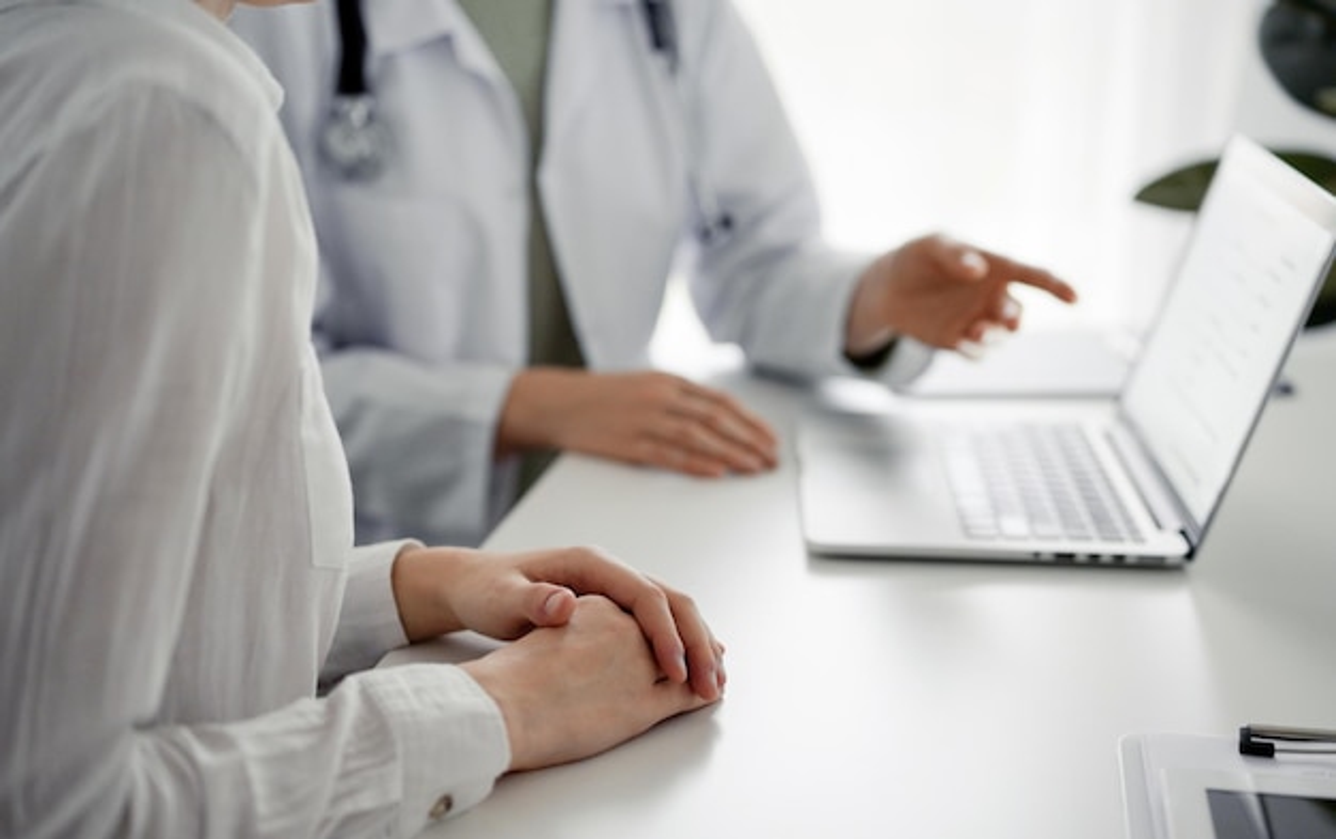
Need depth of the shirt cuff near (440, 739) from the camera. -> 43.1 inches
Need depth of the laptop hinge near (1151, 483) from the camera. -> 57.7 inches
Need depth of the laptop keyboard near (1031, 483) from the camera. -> 58.3 inches
